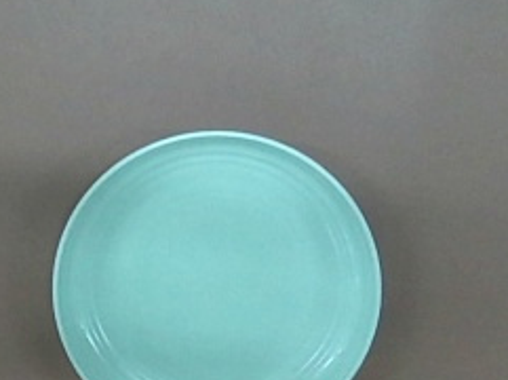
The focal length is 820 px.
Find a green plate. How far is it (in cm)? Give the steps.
Location: (218, 269)
Edge pixels: (53, 288), (380, 288)
Size in pixels = 380 - 53 = 327 px
Physical size ≈ 19.7 cm
Depth = focal length * physical size / size in pixels = 820 * 19.7 / 327 = 49.4 cm
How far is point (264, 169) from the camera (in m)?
0.486
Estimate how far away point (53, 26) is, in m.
0.479
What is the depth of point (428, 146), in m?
0.491
